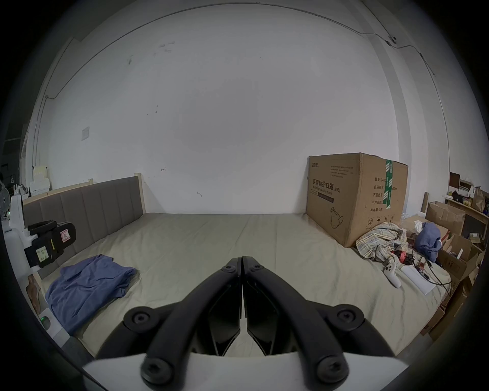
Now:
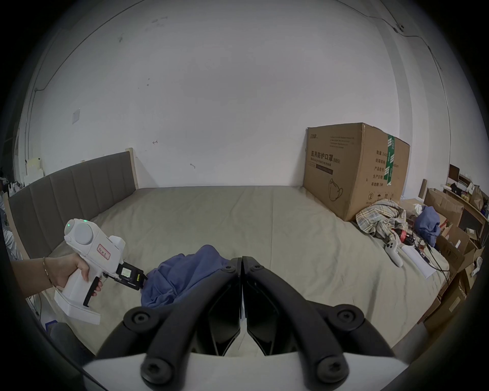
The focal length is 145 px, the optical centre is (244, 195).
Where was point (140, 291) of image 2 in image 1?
hidden
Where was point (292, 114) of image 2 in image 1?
[291, 141]
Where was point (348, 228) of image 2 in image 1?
[349, 255]
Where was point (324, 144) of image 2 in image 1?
[322, 171]
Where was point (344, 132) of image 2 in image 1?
[342, 159]
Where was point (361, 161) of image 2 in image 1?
[360, 188]
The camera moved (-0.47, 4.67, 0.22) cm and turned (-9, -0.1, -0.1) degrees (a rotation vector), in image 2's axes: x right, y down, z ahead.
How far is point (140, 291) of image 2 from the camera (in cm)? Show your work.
Same point in image 1: hidden, so can't triangulate
Estimated depth ~ 27.2 cm
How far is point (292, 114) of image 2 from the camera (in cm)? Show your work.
Same point in image 1: (291, 141)
Lens distortion: too large to triangulate
Estimated depth ~ 98.8 cm
